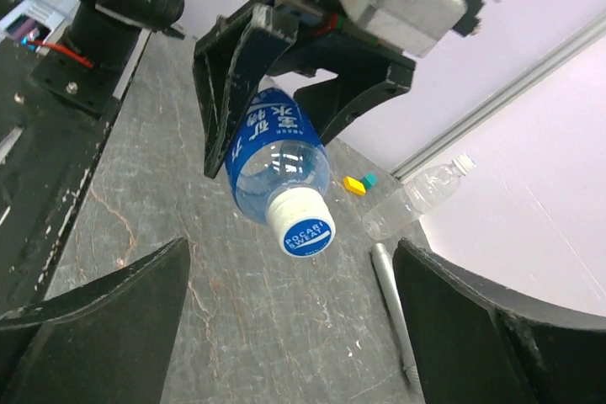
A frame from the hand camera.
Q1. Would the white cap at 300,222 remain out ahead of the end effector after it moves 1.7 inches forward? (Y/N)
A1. N.

